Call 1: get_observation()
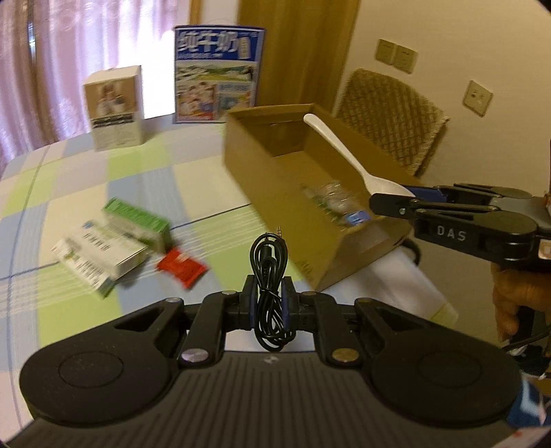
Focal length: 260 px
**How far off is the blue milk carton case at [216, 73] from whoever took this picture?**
22.4in

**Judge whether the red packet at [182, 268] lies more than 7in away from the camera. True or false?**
true

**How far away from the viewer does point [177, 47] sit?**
19.4in

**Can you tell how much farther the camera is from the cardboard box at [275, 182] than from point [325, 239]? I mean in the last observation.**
2.5in

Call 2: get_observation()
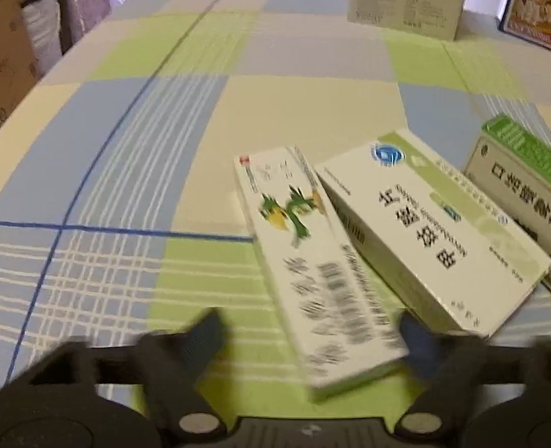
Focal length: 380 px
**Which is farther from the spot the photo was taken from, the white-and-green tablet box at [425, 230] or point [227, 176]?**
point [227, 176]

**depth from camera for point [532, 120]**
10.8in

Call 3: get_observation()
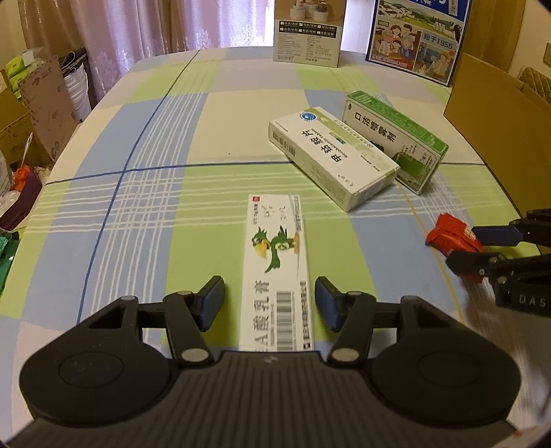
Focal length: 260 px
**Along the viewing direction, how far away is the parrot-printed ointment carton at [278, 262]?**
7.1in

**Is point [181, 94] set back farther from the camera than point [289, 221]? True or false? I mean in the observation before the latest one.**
true

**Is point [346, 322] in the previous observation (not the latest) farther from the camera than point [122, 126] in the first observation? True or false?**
false

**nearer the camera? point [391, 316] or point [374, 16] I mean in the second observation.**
point [391, 316]

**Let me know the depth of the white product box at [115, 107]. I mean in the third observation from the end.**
18.1in

